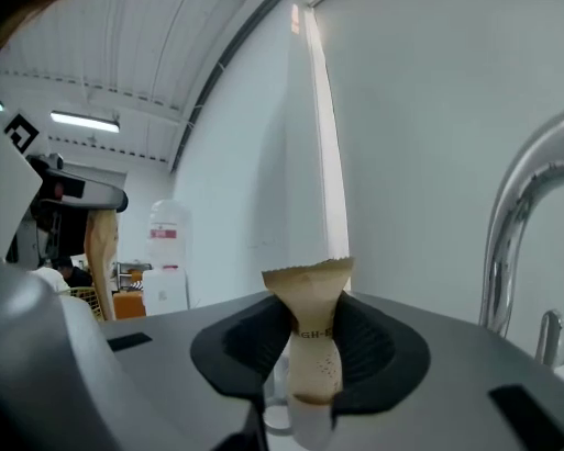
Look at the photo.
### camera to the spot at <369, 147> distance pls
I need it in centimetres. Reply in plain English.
About 34.5 cm.

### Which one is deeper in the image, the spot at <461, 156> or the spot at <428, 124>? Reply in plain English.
That would be the spot at <428, 124>.

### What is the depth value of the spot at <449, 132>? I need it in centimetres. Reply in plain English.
Approximately 20.3 cm.

